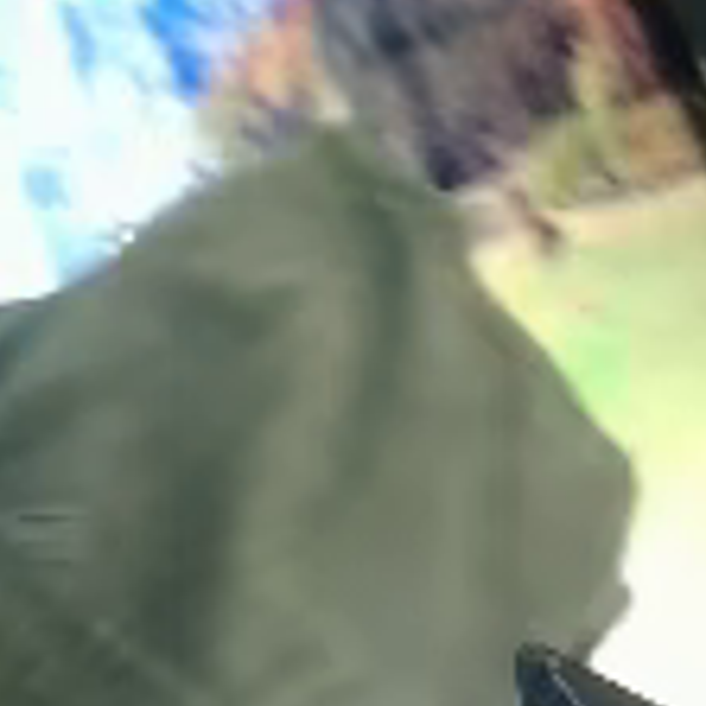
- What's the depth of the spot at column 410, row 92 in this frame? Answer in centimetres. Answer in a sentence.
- Looking through the camera, the spot at column 410, row 92 is about 81.8 cm away.
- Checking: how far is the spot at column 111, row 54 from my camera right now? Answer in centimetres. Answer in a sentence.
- The estimated depth of the spot at column 111, row 54 from the camera is 66.0 cm.
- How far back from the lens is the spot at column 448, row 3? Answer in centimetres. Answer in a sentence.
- Looking through the camera, the spot at column 448, row 3 is about 89.9 cm away.
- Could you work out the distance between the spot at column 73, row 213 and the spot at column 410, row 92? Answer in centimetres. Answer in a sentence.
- The 3D distance between the spot at column 73, row 213 and the spot at column 410, row 92 comes to 27.5 cm.
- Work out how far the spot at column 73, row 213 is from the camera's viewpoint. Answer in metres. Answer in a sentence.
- The spot at column 73, row 213 sits 0.595 m from the camera.
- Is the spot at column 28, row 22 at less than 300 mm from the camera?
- No
